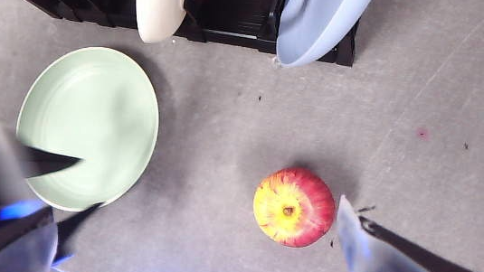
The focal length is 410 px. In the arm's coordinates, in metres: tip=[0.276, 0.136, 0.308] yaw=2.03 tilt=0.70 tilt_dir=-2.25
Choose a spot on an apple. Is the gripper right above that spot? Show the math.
Apple: pixel (294, 206)
Spot straight below the gripper: (291, 237)
Gap right in the picture ≈ 0.004 m
Gap up in the picture ≈ 0.026 m
Picture right, in the arm's axes = (cos(yaw), sin(yaw)) = (cos(2.03), sin(2.03)) = (-0.443, 0.896)
Picture up, in the arm's axes = (-sin(yaw), cos(yaw)) = (-0.896, -0.443)
Move = gap right × picture right + gap up × picture up = 0.004 × (-0.443, 0.896) + 0.026 × (-0.896, -0.443) = (-0.025, -0.008) m
Target = tip + move = (0.276, 0.136) + (-0.025, -0.008) = (0.251, 0.128) m
Length of the move = √((-0.025)² + (-0.008)²) = 0.026 m
Lined up (within 0.02 m)? 0.026 ≥ 0.02, so no
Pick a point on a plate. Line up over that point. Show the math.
Plate: pixel (90, 107)
Spot straight below the gripper: (291, 237)
Gap right in the picture ≈ -0.248 m
Gap up in the picture ≈ 0.162 m
Picture right, in the arm's axes = (cos(yaw), sin(yaw)) = (cos(2.03), sin(2.03)) = (-0.443, 0.896)
Picture up, in the arm's axes = (-sin(yaw), cos(yaw)) = (-0.896, -0.443)
Move = gap right × picture right + gap up × picture up = -0.248 × (-0.443, 0.896) + 0.162 × (-0.896, -0.443) = (-0.035, -0.294) m
Target = tip + move = (0.276, 0.136) + (-0.035, -0.294) = (0.241, -0.158) m
Length of the move = √((-0.035)² + (-0.294)²) = 0.296 m
Lined up to begin with (within 0.02 m)? 0.296 ≥ 0.02, so no
